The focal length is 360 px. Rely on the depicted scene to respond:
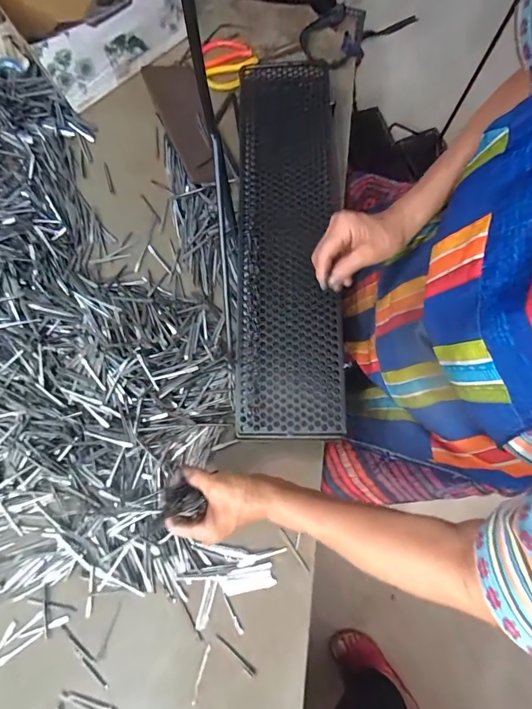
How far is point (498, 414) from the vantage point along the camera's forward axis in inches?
11.21

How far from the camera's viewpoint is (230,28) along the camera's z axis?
64.8cm

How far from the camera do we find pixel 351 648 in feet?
2.812

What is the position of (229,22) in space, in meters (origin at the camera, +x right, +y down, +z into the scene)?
(-0.068, -0.608, 0.654)

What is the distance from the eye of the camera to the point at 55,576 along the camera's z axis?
0.493 metres

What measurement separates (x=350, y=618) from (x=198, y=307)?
35.06 inches

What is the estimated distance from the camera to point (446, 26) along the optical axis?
1.215 meters

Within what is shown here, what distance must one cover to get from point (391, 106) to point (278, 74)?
2.451 feet

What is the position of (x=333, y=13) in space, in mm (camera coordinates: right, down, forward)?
(118, -600, 629)

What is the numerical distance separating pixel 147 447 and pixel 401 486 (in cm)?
36.2

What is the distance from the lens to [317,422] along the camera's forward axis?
46.3 cm

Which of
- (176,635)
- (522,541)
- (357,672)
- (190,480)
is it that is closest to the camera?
(522,541)

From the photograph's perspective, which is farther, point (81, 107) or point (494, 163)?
point (81, 107)

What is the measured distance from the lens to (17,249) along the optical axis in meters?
0.591

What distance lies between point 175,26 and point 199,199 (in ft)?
1.055

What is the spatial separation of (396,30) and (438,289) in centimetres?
141.2

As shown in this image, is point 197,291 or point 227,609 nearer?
point 227,609

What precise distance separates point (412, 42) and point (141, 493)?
1.608 metres

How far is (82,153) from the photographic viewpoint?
2.135 feet

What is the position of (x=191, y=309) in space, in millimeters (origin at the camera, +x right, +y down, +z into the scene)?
(-116, -70, 560)

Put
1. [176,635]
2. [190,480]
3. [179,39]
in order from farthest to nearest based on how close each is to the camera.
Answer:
[179,39], [176,635], [190,480]

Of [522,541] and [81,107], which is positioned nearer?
[522,541]

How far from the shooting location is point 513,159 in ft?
0.847
